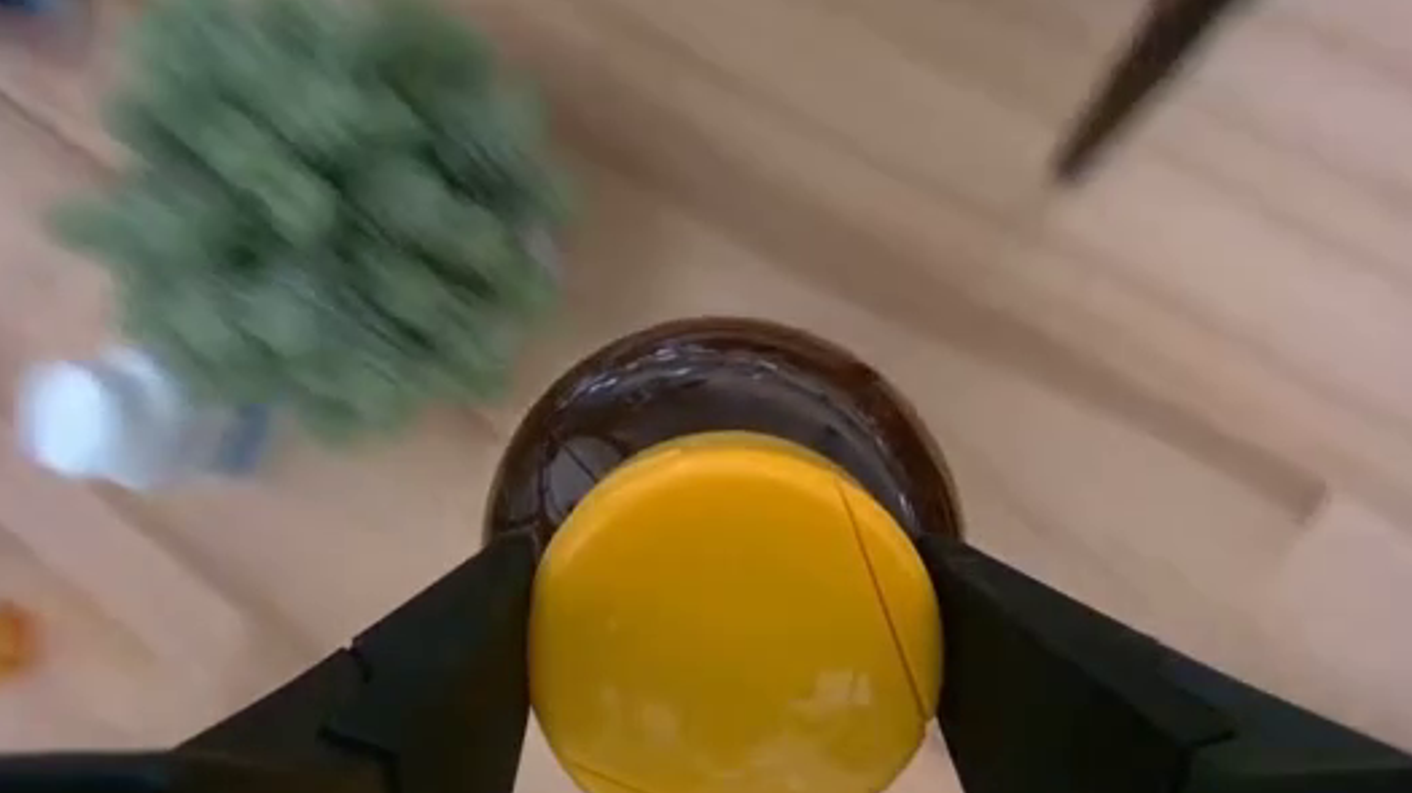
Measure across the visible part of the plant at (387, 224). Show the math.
Physical span ≈ 14.6 cm
Opposite edges: (109, 108), (553, 294)
Span in pixels = √((553 - 109)² + (294 - 108)²) = 481 px
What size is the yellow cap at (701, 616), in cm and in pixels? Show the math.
Physical span ≈ 4.5 cm
Opposite edges: (584, 499), (877, 792)
Span in pixels = √((877 - 584)² + (792 - 499)²) = 414 px
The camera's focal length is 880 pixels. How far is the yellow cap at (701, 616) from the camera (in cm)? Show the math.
Depth = focal length × physical span / span in pixels = 880 × 4.5 / 414 = 9.6 cm
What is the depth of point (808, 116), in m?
0.32
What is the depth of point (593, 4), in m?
0.34
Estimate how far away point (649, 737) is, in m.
0.09
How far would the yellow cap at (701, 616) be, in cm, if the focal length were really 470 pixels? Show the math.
Depth = focal length × physical span / span in pixels = 470 × 4.5 / 414 = 5.1 cm
